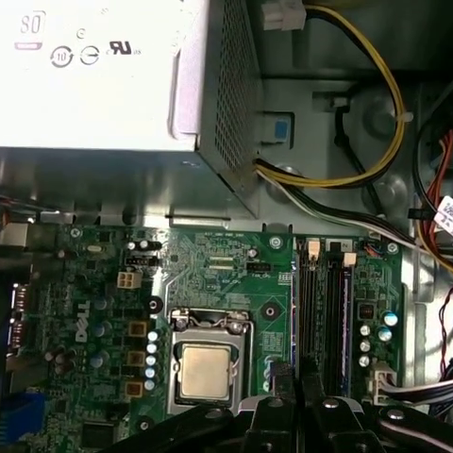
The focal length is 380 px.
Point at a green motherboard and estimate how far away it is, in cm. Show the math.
Location: (152, 323)
Edges: (19, 339), (401, 339)
Apparent span = 401 - 19 = 382 px
True span ~ 24.0 cm
Depth = focal length * true span / apparent span = 380 * 24.0 / 382 = 23.9 cm
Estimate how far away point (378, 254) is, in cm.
23.1
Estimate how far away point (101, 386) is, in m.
0.234
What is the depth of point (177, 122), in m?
0.100
